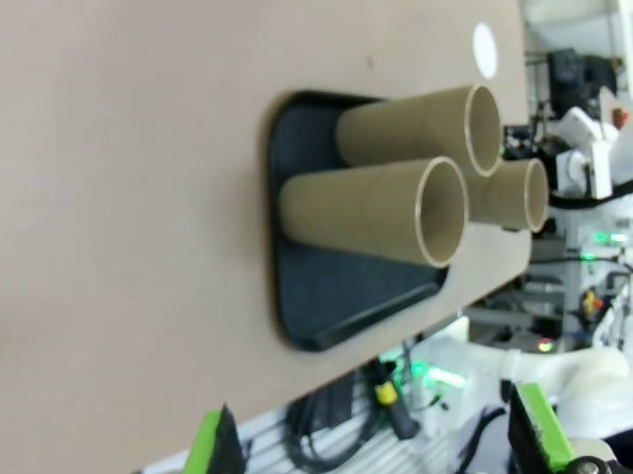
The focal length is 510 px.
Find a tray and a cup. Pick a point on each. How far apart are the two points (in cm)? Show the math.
Tray: pixel (332, 293), depth ≈ 53.7 cm
Cup: pixel (400, 211), depth ≈ 37.2 cm
Offset across the image ≈ 10.1 cm
Depth offset = 53.7 − 37.2 = 16.5 cm
Distance = √(offset across the image² + depth offset²) = √(10.1² + 16.5²) = 19.3 cm
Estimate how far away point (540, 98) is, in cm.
340.5
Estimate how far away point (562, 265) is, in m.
2.484
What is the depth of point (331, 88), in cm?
53.2
